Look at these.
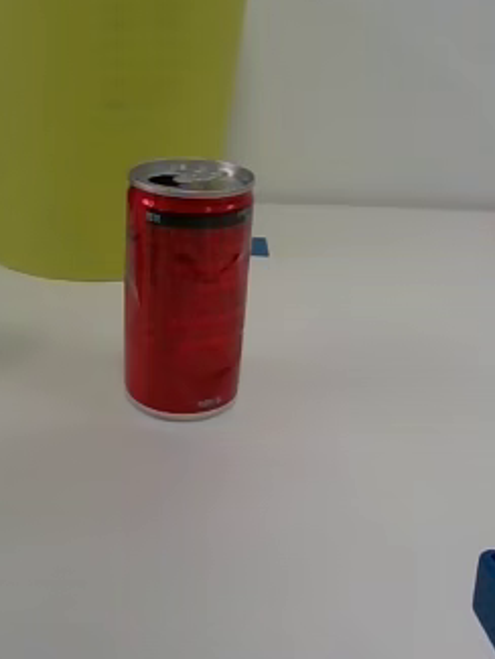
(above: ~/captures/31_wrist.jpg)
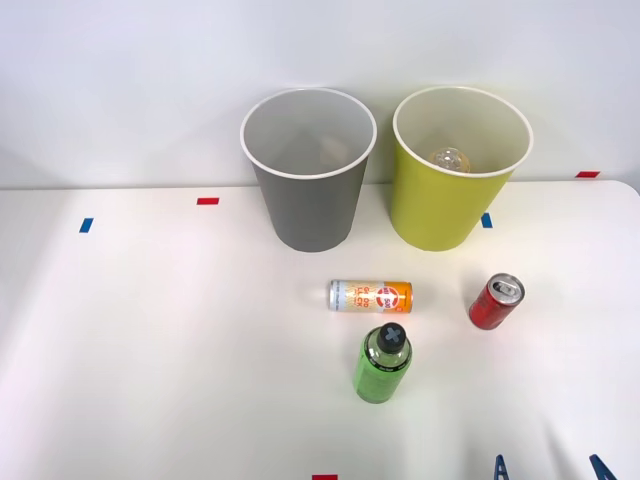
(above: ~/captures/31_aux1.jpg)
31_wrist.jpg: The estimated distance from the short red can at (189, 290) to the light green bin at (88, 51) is 17.9 cm.
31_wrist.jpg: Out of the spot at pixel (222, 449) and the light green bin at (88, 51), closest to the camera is the spot at pixel (222, 449).
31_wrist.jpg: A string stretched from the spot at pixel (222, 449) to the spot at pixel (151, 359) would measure 4.9 cm.
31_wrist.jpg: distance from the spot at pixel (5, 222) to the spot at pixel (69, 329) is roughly 10.3 cm
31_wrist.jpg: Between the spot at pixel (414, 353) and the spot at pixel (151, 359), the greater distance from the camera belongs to the spot at pixel (414, 353).
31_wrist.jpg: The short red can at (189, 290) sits 32.1 cm from the camera.
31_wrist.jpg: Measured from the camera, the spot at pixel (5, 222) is 48.4 cm away.
